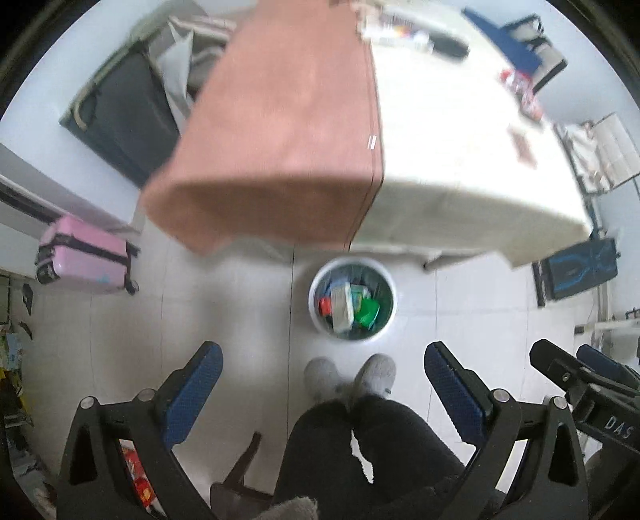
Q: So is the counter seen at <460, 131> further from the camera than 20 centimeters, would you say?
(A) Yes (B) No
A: A
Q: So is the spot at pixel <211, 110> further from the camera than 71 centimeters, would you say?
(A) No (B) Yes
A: A
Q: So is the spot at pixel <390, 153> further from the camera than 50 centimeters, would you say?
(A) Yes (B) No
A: B
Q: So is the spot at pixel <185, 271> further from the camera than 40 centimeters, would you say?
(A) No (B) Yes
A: B
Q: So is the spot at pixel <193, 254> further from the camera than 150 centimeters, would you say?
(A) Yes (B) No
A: B
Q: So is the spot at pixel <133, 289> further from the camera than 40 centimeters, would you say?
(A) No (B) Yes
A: B
